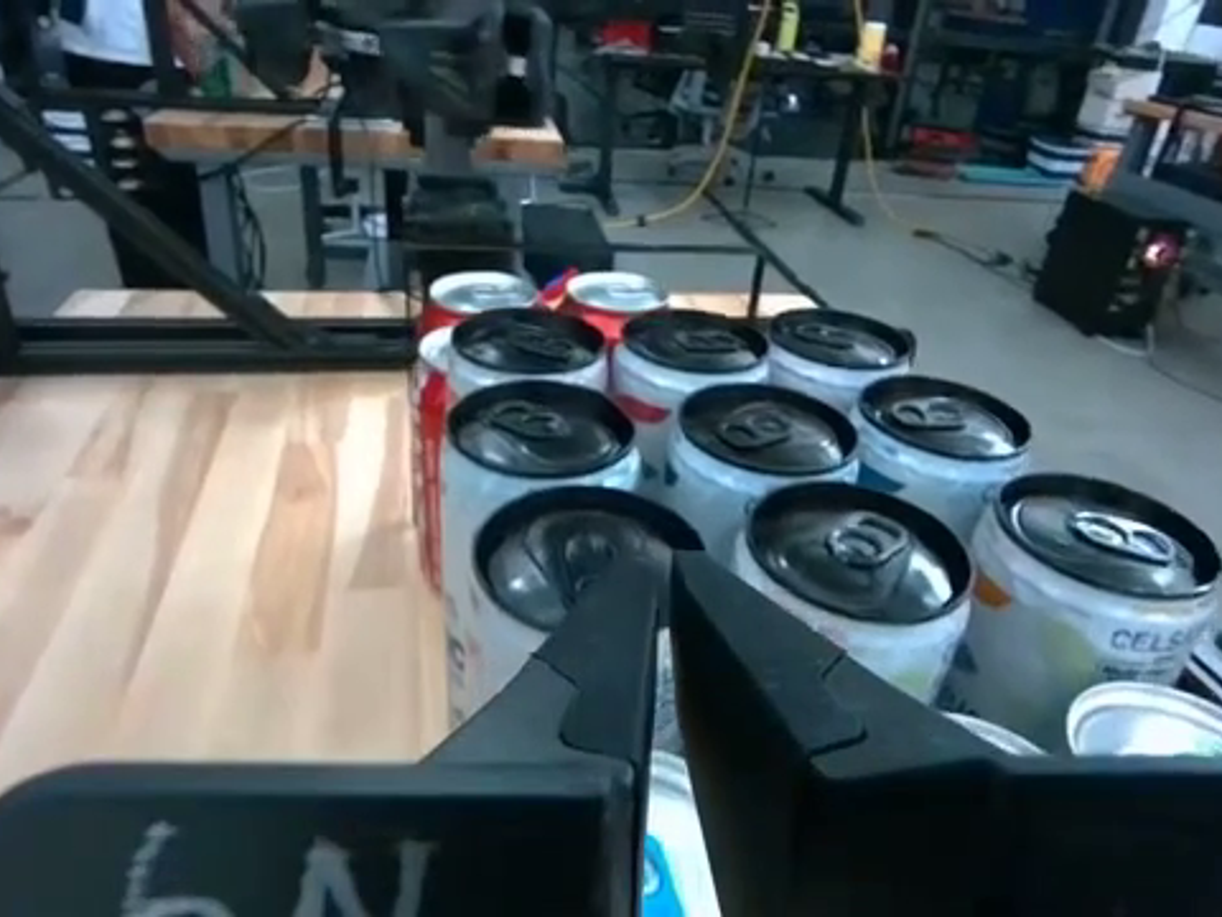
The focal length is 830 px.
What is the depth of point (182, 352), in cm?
67.8
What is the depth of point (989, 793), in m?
0.036
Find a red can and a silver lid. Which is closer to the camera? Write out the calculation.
Red can: at (487, 289), depth ≈ 41.3 cm
Silver lid: at (927, 411), depth ≈ 26.5 cm
Compare the depths: 26.5 < 41.3
Closer: silver lid
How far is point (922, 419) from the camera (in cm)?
26.0
